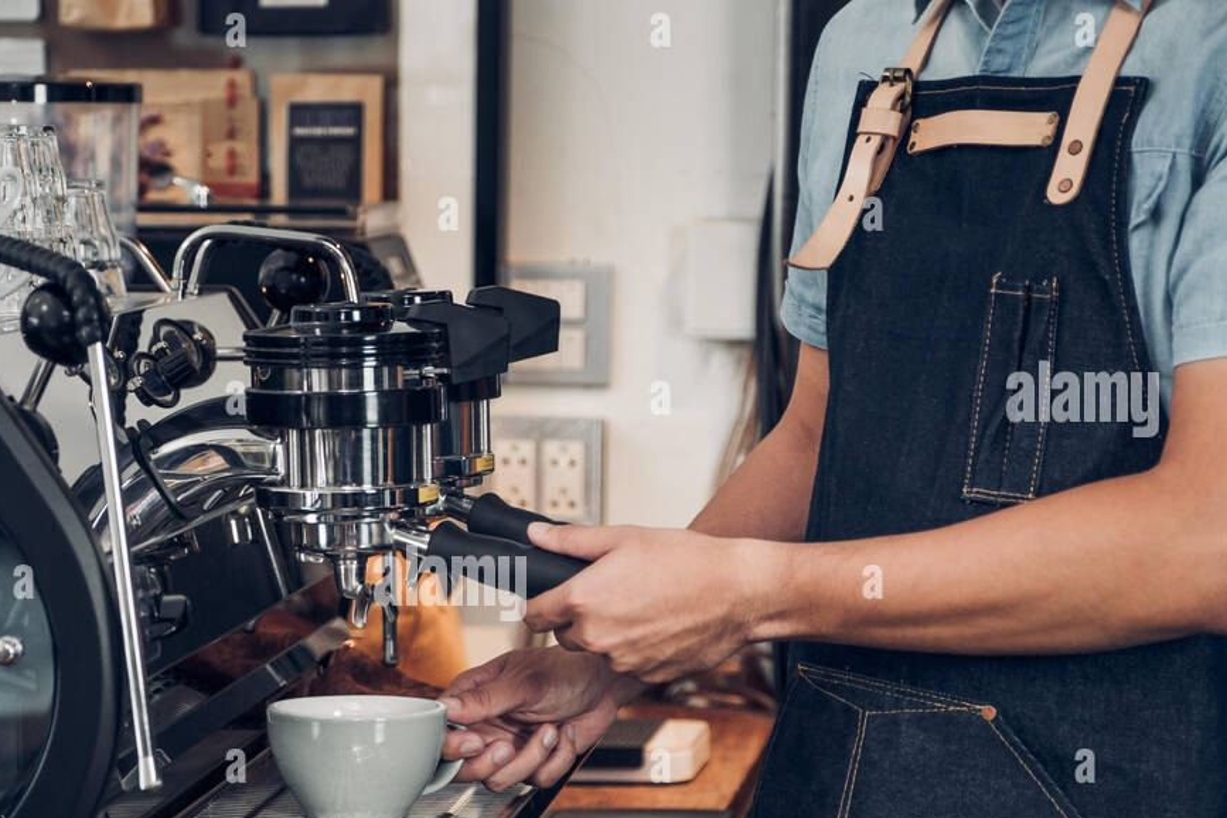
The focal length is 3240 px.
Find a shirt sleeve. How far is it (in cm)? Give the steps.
Position in the image: (815, 183)
Edges: (804, 341), (837, 17)
Span in the image = √((837 − 804)² + (341 − 17)²) = 326 px
Actual span ≈ 19.9 cm
Depth = focal length × actual span / span in the image = 3240 × 19.9 / 326 = 197.8 cm
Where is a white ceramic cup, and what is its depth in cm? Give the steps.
Position in the image: (360, 753)
Edges: (272, 749), (460, 759)
Span in the image = √((460 − 272)² + (759 − 749)²) = 188 px
Actual span ≈ 10.1 cm
Depth = focal length × actual span / span in the image = 3240 × 10.1 / 188 = 174.1 cm
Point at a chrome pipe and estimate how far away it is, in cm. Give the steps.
Position in the image: (123, 575)
Edges: (98, 343), (149, 788)
Span in the image = √((149 − 98)² + (788 − 343)²) = 448 px
Actual span ≈ 21.9 cm
Depth = focal length × actual span / span in the image = 3240 × 21.9 / 448 = 158.4 cm
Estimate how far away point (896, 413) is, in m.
1.857
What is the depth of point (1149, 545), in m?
1.687
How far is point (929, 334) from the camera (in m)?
1.846
